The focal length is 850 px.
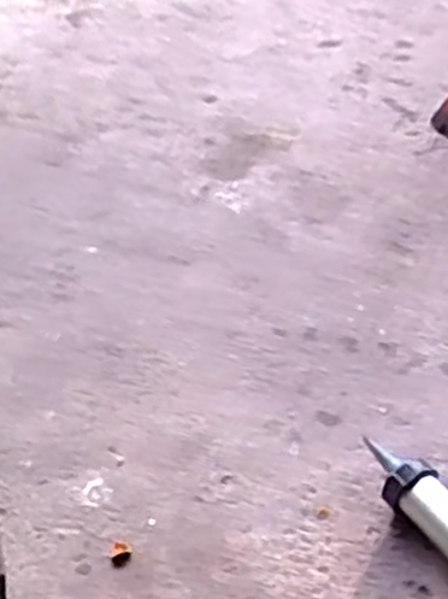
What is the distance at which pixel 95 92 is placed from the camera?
1765mm

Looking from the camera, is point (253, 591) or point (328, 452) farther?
point (328, 452)

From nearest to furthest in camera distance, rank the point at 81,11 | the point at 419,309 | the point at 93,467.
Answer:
the point at 93,467
the point at 419,309
the point at 81,11

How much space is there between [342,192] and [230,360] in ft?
1.39

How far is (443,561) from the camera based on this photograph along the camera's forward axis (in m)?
0.96

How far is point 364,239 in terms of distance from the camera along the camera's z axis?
1.40 metres

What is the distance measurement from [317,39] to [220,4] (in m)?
0.24

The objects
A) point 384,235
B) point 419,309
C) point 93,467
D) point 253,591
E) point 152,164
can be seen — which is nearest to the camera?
point 253,591

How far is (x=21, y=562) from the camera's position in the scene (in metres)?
0.99

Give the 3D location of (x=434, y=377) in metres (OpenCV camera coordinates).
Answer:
(0.286, 0.107, 1.161)

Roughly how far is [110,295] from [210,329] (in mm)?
179

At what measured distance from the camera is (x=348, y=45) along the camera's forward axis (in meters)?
1.81

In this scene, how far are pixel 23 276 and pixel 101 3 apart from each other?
831 mm

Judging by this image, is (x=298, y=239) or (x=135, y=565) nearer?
(x=135, y=565)

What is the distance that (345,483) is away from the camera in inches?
41.45

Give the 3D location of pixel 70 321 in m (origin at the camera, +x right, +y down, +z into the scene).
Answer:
(-0.233, 0.036, 1.313)

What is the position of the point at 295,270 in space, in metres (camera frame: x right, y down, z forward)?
(0.110, -0.041, 1.348)

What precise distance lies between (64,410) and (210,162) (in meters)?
0.60

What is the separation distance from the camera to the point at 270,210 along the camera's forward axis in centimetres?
147.3

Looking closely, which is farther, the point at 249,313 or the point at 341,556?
the point at 249,313

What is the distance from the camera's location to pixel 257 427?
113.0 cm

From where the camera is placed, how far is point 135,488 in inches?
41.76

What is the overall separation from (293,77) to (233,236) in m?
0.46
